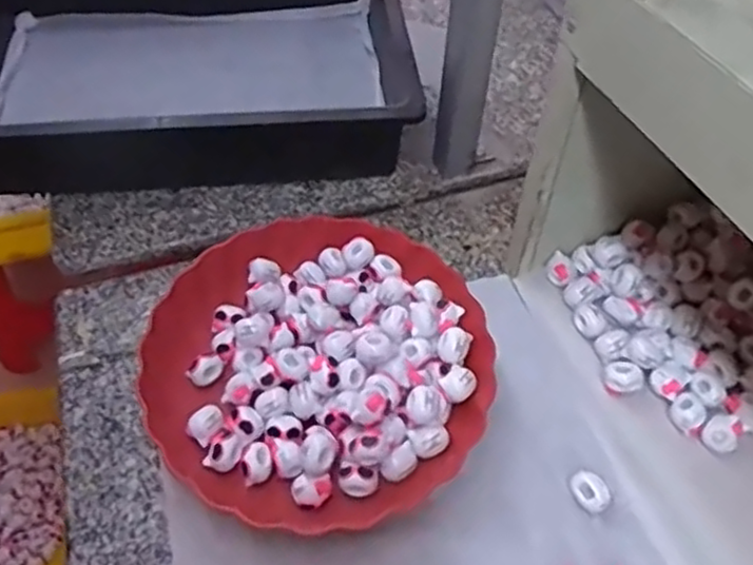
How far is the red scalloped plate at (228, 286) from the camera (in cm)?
52.0
